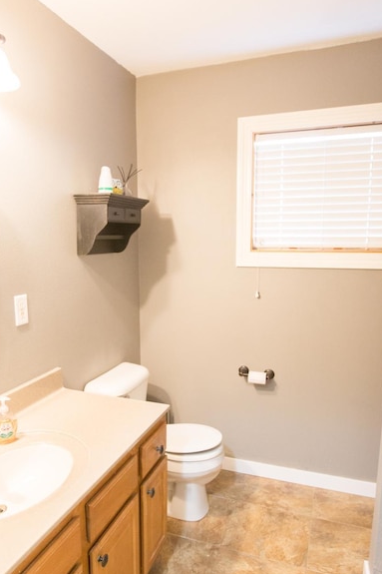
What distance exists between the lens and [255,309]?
2.59 meters

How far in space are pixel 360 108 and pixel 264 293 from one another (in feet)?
3.57

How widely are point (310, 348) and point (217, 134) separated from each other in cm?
136

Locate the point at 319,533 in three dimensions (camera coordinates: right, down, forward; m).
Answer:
(0.65, 1.27, 2.21)

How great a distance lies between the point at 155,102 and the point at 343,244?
1.39 metres

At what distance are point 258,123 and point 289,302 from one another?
3.38 ft

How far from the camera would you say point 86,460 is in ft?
4.30

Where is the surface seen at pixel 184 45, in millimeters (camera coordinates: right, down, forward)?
(-44, -1233, 2233)

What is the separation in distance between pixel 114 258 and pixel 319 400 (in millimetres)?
1456

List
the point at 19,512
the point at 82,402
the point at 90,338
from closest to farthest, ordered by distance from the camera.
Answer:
the point at 19,512 < the point at 82,402 < the point at 90,338

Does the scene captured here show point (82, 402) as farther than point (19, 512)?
Yes

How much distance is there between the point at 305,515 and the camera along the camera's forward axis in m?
2.35

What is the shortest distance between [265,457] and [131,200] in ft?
5.82

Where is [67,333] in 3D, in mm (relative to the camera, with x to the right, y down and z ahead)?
(-590, 225, 1975)

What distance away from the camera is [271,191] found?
8.24 ft

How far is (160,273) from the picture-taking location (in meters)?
2.72

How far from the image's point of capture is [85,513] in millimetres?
1198

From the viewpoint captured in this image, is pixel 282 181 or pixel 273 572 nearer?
pixel 273 572

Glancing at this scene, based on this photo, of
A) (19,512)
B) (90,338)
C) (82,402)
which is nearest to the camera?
(19,512)

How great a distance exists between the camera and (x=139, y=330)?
2.79 metres

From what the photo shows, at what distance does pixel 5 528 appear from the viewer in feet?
3.23

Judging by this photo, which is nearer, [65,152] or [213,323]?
[65,152]

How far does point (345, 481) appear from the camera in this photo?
2560 mm
